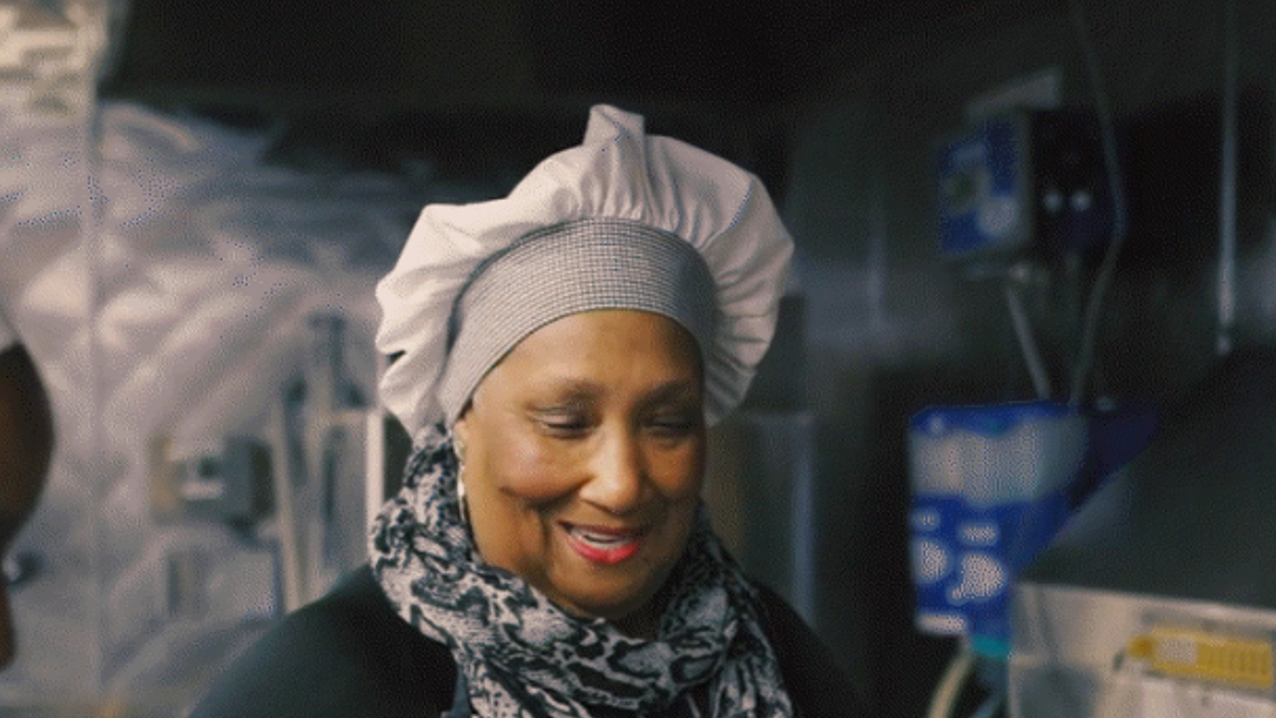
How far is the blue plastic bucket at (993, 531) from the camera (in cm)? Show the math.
Endpoints: (998, 405), (998, 640)
Actual size: about 27.7 cm
Size in the image = 640 - 405 = 235 px
Focal length: about 1800 px
Distance from the camera = focal length * actual size / size in the image = 1800 * 27.7 / 235 = 212.2 cm
